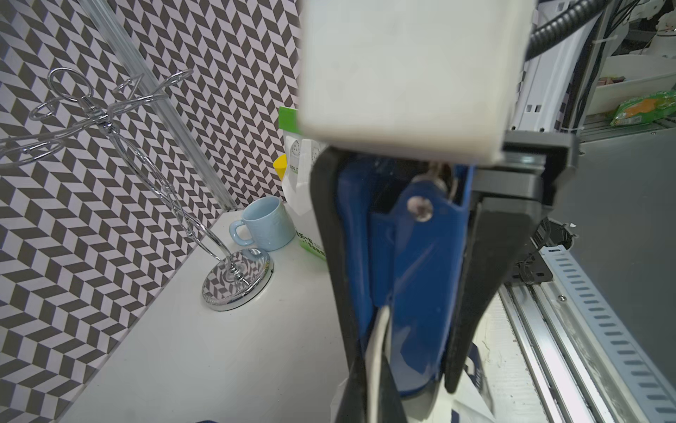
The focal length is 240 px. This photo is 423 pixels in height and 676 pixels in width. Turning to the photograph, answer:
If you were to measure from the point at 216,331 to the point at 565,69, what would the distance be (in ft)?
2.097

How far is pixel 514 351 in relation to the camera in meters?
0.304

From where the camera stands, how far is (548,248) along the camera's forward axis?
39.1cm

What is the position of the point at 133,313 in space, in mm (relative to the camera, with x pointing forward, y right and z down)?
(499, -480, 171)

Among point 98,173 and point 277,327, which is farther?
point 98,173

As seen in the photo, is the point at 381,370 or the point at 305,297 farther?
the point at 305,297

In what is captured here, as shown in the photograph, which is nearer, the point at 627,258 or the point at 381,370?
the point at 381,370

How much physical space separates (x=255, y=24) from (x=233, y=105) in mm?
191

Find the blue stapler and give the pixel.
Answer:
(421, 274)

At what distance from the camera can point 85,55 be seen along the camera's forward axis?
0.468 meters

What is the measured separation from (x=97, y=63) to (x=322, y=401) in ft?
2.429

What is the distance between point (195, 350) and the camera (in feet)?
1.347

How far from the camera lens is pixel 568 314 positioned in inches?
12.50

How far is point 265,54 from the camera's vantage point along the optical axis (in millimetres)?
540

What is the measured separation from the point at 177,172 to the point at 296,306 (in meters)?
0.504

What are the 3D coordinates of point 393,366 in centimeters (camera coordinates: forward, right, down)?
(9.1, 1.3, 5.0)

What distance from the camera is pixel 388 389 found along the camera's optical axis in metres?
0.072

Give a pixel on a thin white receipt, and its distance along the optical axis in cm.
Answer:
(379, 348), 8.1 cm

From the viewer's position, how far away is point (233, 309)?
1.504 feet
